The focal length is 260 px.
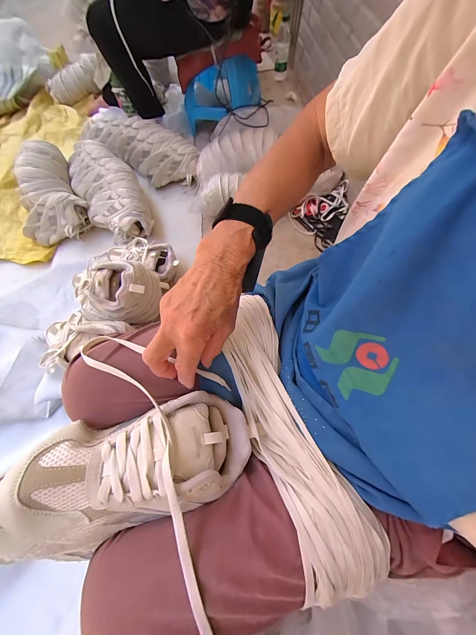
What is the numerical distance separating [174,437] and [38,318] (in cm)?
81.1

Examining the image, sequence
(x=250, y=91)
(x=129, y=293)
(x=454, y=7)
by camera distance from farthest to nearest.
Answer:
(x=250, y=91) → (x=129, y=293) → (x=454, y=7)

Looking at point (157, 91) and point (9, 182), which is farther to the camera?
point (157, 91)

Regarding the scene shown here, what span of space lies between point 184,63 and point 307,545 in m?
1.415

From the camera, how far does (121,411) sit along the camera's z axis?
0.277m

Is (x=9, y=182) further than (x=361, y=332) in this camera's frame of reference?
Yes

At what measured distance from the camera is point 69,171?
1036 millimetres

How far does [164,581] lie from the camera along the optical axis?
8.01 inches

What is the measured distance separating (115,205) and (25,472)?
0.842 m

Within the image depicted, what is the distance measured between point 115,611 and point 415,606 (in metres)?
0.369

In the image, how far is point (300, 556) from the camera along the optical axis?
0.759 feet

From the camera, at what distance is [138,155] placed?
1.036 m

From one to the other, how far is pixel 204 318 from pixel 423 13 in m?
0.252

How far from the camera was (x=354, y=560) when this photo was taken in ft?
0.786

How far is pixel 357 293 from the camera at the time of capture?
0.215m

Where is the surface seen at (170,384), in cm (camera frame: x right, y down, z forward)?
(-7.6, 7.6, 29.0)

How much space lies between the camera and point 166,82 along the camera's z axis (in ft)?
4.770

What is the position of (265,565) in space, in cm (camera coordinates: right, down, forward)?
(2.4, 21.5, 22.3)

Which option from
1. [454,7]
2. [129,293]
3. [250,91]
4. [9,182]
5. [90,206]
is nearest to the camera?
[454,7]

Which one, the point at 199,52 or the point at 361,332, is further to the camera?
the point at 199,52

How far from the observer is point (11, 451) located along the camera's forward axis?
0.633 m

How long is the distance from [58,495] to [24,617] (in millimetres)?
625

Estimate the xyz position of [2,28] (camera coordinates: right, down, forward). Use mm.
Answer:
(-1197, -1469, 1306)
